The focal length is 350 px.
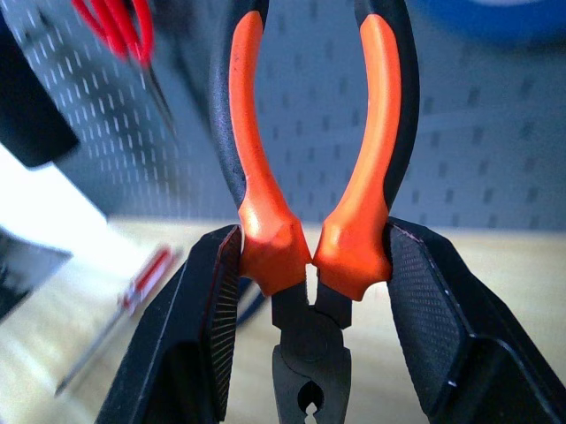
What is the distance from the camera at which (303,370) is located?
9.1 cm

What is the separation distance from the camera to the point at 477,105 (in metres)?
0.221

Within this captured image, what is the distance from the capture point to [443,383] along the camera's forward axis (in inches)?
2.50

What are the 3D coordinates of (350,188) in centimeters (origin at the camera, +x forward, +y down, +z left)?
(8.9, -0.6, -1.9)

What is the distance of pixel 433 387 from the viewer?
6.7cm

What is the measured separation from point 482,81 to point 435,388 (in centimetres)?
20.4

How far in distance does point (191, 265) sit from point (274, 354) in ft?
0.123

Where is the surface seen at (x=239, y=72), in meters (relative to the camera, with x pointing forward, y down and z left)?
(0.090, -0.036, 0.010)

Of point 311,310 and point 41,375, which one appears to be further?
point 41,375

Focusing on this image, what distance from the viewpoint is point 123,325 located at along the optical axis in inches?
15.08

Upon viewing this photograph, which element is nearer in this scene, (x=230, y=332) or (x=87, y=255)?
(x=230, y=332)

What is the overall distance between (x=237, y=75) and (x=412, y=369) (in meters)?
0.083

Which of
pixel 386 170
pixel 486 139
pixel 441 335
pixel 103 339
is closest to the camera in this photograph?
pixel 441 335

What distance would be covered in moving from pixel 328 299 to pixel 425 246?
29 millimetres

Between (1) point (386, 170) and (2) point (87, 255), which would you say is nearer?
(1) point (386, 170)

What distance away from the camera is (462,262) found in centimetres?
7.1

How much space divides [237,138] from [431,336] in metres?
0.063

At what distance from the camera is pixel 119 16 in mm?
243

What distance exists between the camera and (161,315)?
6.5cm

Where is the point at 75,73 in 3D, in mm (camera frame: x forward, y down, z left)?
(364, -145, 214)

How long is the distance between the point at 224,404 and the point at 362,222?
0.166 feet

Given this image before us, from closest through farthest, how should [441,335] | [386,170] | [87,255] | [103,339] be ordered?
[441,335]
[386,170]
[103,339]
[87,255]

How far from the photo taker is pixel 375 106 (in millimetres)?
90
